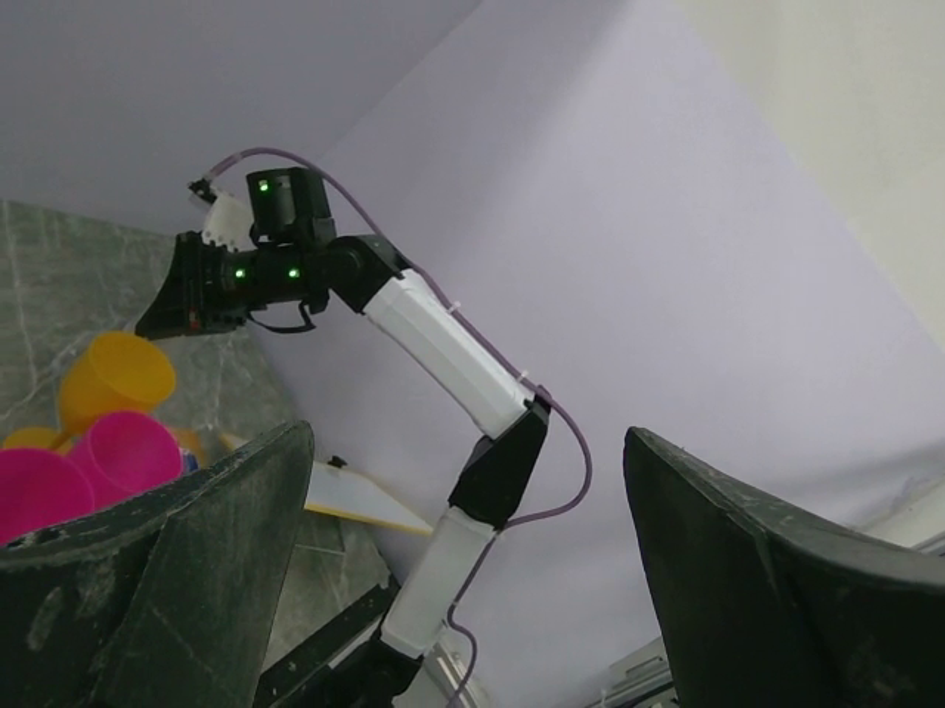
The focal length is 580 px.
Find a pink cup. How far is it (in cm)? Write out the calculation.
Pixel: (126, 456)
Opposite edges: (85, 474), (168, 433)
Size in pixels = √((168 − 85)² + (474 − 433)²) = 93 px
Actual size ≈ 8.4 cm
Depth = focal length × actual size / size in pixels = 580 × 8.4 / 93 = 52.4 cm
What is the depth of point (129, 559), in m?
0.073
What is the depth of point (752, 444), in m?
0.843
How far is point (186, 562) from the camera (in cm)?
8.7
